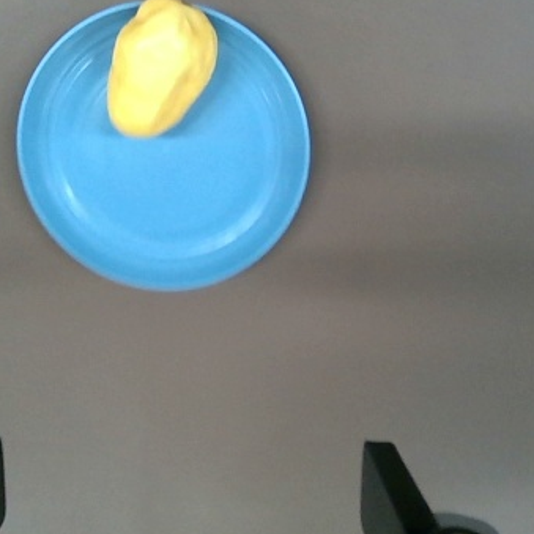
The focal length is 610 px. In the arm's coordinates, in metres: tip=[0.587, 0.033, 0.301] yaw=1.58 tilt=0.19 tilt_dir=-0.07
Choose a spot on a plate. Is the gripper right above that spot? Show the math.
Plate: at (178, 210)
Where the gripper would land: (215, 195)
Offset right in the picture ~ -0.027 m
Offset up in the picture ~ -0.011 m
Picture right, in the arm's axes = (cos(yaw), sin(yaw)) = (cos(1.58), sin(1.58)) = (-0.009, 1.000)
Picture up, in the arm's axes = (-sin(yaw), cos(yaw)) = (-1.000, -0.009)
Move = offset right * picture right + offset up * picture up = -0.027 * (-0.009, 1.000) + (-0.011) * (-1.000, -0.009) = (0.011, -0.027) m
Goal = tip + move = (0.587, 0.033) + (0.011, -0.027) = (0.598, 0.006) m
Distance to move = sqrt(0.011**2 + (-0.027)**2) = 0.029 m
Lined up (within 0.02 m)? 0.029 >= 0.02, so no
